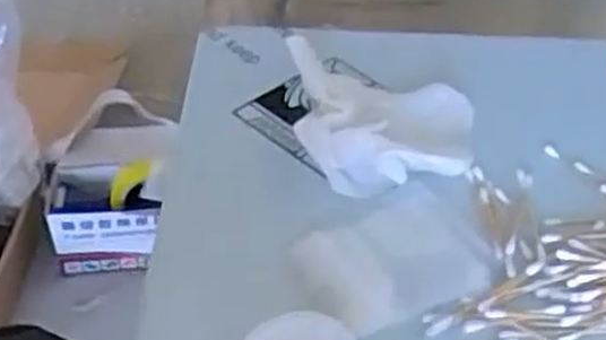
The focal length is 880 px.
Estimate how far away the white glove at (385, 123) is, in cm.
54.5
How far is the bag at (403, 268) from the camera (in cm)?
46.7
